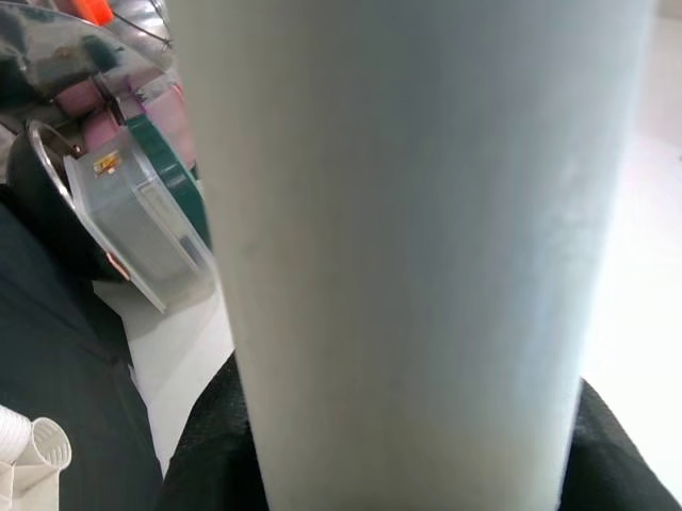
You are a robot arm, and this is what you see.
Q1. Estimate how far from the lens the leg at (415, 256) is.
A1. ~5.1 centimeters.

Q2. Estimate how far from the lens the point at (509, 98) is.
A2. ~4.5 centimeters.

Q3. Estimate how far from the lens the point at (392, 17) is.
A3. ~4.2 centimeters.

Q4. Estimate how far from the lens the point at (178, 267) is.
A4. ~92.7 centimeters.

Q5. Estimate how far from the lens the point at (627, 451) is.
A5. ~6.2 centimeters.

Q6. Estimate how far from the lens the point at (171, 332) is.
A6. ~93.1 centimeters.

